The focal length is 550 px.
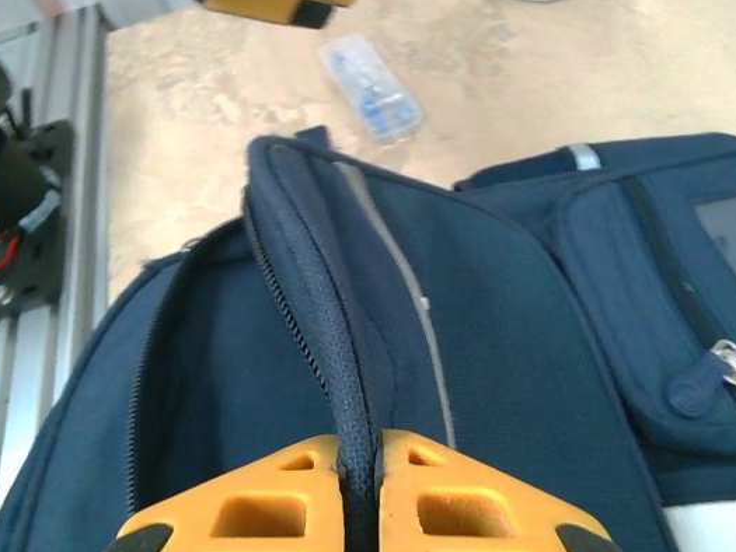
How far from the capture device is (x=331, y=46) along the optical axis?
496 millimetres

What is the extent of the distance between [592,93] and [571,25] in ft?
0.286

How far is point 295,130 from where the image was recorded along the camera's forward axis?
0.440 m

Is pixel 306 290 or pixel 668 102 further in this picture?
pixel 668 102

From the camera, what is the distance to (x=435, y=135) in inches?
16.20

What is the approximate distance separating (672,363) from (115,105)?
0.496m

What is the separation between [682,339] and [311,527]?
0.193 m

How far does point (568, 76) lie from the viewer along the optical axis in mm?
424

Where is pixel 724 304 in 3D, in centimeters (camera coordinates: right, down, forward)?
(13.8, 1.1, 21.4)

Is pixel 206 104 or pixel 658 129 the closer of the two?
pixel 658 129

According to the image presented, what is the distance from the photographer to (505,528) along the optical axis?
2.60 inches

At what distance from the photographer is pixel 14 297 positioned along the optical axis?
0.380 meters

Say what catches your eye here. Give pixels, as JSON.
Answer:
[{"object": "small clear packet", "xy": [372, 86]}]

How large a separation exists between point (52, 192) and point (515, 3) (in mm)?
424

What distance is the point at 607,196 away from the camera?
245 millimetres

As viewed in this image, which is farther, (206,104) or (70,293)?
(206,104)

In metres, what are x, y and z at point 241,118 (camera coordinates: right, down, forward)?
(-0.107, -0.133, 0.462)

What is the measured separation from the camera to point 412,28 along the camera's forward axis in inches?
19.38
